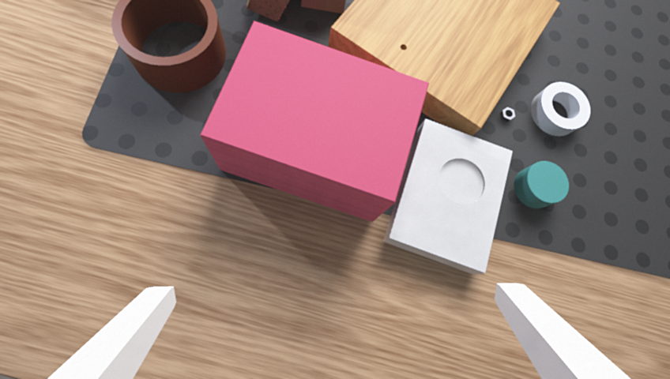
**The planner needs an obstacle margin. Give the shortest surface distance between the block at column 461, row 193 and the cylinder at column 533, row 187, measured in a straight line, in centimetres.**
1.9 cm

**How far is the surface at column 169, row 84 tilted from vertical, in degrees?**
0°

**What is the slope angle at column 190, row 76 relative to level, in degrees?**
90°

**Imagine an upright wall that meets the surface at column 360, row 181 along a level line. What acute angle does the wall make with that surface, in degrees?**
90°

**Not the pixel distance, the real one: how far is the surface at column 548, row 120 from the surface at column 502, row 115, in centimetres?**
4.6 cm

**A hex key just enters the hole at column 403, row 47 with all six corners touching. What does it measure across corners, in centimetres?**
0.7 cm

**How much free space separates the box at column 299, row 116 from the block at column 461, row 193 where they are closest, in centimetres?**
1.6 cm

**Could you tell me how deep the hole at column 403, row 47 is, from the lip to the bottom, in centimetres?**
0.8 cm

